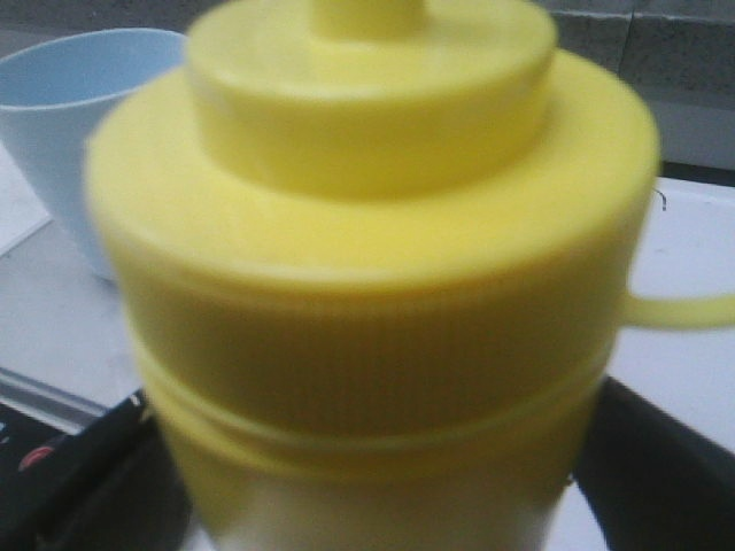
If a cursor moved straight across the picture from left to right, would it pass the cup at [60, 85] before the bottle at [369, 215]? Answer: Yes
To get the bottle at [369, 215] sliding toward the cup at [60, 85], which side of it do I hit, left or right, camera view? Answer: Right
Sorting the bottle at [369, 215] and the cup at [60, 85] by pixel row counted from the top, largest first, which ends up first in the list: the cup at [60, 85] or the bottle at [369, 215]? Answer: The bottle
